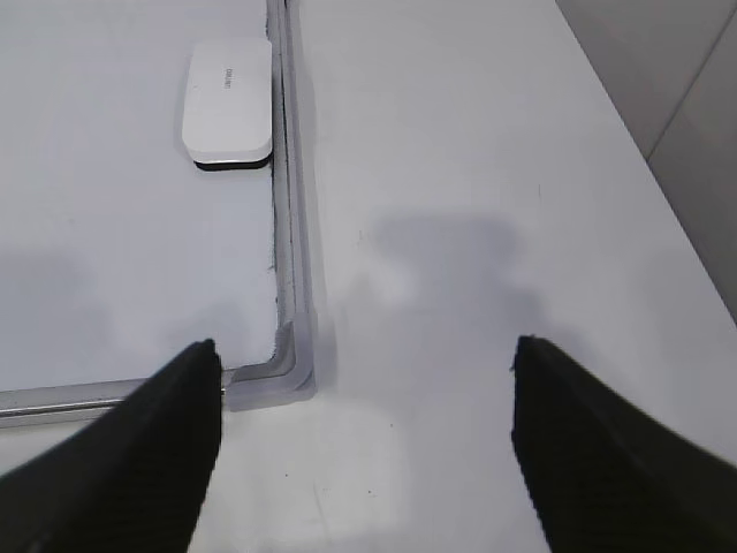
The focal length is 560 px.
Question: To grasp the white rounded plastic eraser, what opening width is needed? Tell me briefly.
Answer: 6.2 centimeters

Question: At what distance from the camera does the white rounded plastic eraser appear? Tell me briefly.
Answer: Depth: 40.0 centimeters.

